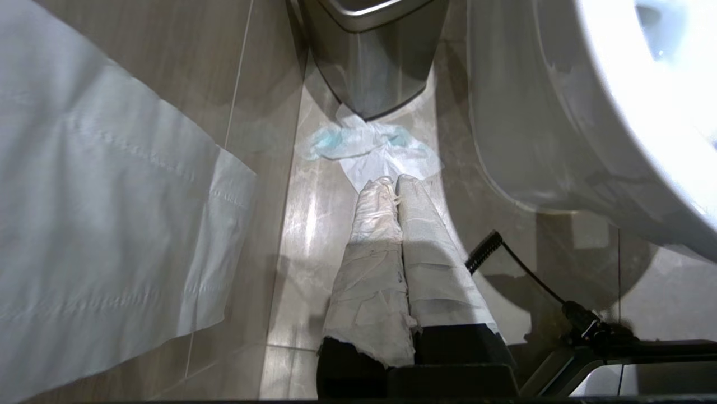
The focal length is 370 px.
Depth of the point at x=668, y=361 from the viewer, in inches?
Depth: 15.4 inches.
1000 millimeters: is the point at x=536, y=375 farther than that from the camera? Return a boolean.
false
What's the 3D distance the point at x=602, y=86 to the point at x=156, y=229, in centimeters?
Approximately 30.4 centimeters.
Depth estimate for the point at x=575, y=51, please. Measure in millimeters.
Depth: 284 millimeters.
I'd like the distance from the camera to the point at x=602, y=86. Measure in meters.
Maybe 0.262 meters.
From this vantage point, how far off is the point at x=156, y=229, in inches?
Roughly 5.9 inches from the viewpoint.
